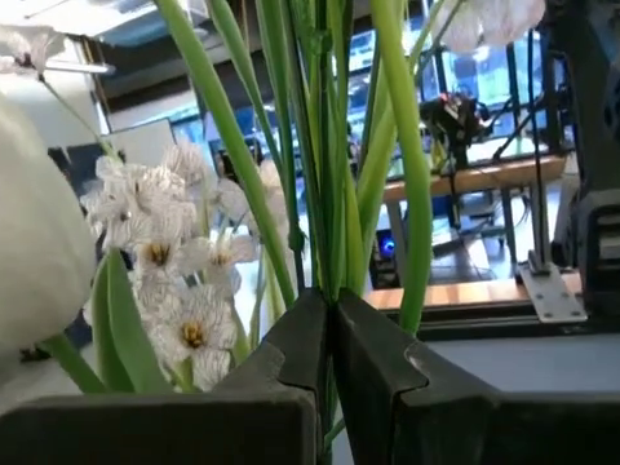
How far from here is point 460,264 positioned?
2687 millimetres

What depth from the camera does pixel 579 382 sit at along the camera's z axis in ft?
1.443

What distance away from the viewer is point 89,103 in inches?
168.16

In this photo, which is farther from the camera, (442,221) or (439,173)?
(442,221)

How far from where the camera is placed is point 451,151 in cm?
197.7

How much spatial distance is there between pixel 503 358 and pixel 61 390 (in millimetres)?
2653

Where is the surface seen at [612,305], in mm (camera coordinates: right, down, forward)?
(364, 88, 517)

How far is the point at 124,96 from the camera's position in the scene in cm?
434.6

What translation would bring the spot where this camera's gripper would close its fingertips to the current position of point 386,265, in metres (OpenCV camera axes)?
(0.424, 0.166, 2.274)

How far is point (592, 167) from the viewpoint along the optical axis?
48.3cm

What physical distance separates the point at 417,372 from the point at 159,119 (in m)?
4.726

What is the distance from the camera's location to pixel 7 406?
2308 millimetres

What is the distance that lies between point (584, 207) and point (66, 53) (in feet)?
15.915

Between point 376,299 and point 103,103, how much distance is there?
461.3cm

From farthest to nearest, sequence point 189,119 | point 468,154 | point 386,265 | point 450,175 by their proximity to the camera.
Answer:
point 189,119 → point 386,265 → point 468,154 → point 450,175

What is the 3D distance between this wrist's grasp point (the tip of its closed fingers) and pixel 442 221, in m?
3.100

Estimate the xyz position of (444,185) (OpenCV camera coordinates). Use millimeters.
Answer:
(553, -194, 1752)

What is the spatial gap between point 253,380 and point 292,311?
29 mm

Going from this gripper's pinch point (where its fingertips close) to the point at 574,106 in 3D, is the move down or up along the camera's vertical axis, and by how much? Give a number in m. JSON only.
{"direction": "up", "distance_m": 0.162}

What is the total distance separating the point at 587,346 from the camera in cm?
49.2

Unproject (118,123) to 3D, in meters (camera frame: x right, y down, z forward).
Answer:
(-2.084, -1.184, 4.432)

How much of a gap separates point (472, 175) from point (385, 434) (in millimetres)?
1832

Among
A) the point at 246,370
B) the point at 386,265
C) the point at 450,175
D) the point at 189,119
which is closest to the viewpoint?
the point at 246,370

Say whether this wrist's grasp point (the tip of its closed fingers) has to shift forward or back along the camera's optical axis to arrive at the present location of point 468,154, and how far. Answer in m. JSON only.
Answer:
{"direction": "forward", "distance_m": 1.866}

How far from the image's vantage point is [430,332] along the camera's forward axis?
1.902 feet

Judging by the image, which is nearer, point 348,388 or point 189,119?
point 348,388
